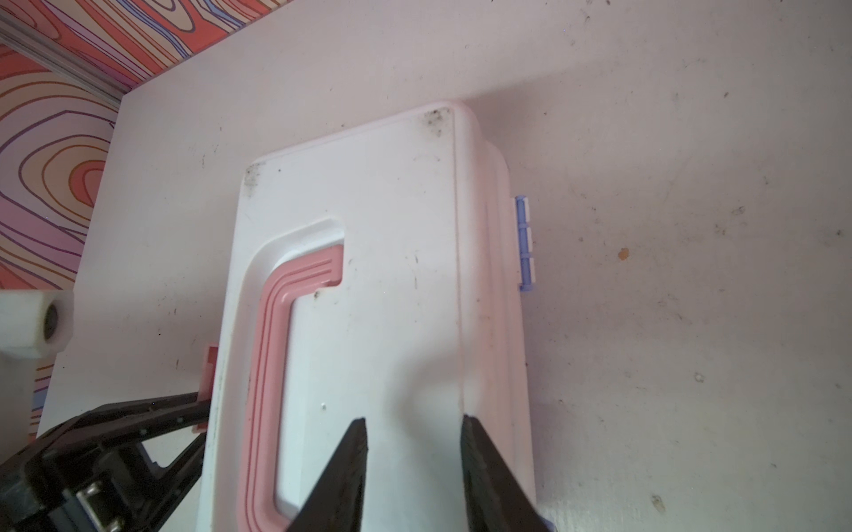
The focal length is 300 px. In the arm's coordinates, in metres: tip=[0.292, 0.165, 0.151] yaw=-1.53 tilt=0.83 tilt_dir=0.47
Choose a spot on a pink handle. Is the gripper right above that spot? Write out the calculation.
Pink handle: pixel (312, 272)
Going straight down, the gripper lands at: (418, 428)
Offset right in the picture ~ -0.054 m
Offset up in the picture ~ 0.058 m
Picture right, in the arm's axes = (cos(yaw), sin(yaw)) = (cos(-1.53), sin(-1.53)) = (0.041, -0.999)
Picture up, in the arm's axes = (-sin(yaw), cos(yaw)) = (0.999, 0.041)
Move = offset right * picture right + offset up * picture up = -0.054 * (0.041, -0.999) + 0.058 * (0.999, 0.041) = (0.056, 0.056) m
New position = tip + move = (0.292, 0.165) + (0.056, 0.056) = (0.348, 0.221) m
Length of the move = sqrt(0.056**2 + 0.056**2) = 0.079 m
Lined up (within 0.02 m)? 0.079 >= 0.02, so no
